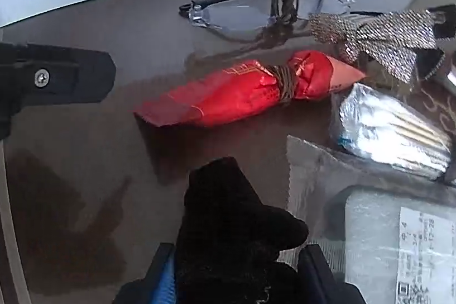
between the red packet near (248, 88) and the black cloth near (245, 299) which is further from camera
The red packet.
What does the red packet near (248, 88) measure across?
2.5 cm.
